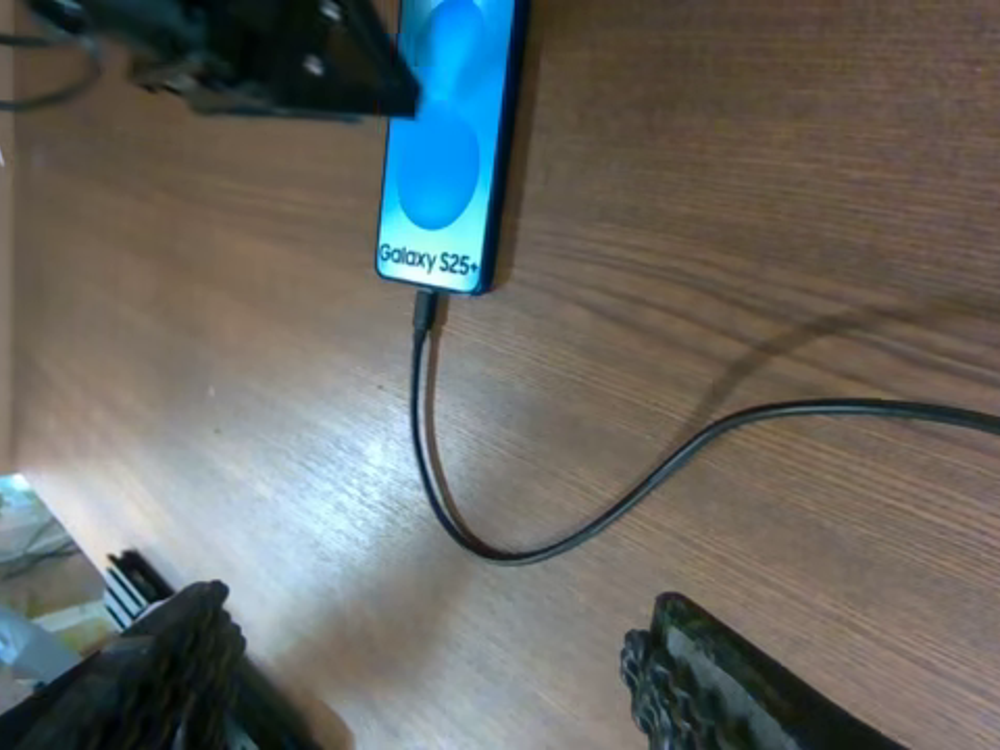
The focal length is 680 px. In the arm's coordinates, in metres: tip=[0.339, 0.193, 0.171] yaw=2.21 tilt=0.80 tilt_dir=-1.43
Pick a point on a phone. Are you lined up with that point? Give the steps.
Phone: pixel (459, 34)
Where the gripper would land, going straight down: (800, 446)
Gap right in the image: about -0.146 m
Gap up in the image: about 0.171 m
Image right, in the arm's axes = (cos(yaw), sin(yaw)) = (cos(2.21), sin(2.21)) = (-0.597, 0.803)
Image up, in the arm's axes = (-sin(yaw), cos(yaw)) = (-0.803, -0.597)
Move = gap right * image right + gap up * image up = -0.146 * (-0.597, 0.803) + 0.171 * (-0.803, -0.597) = (-0.050, -0.219) m
New position = tip + move = (0.339, 0.193) + (-0.050, -0.219) = (0.289, -0.026) m
Length of the move = sqrt((-0.050)^2 + (-0.219)^2) = 0.225 m
Lined up (within 0.02 m)? 0.225 >= 0.02, so no
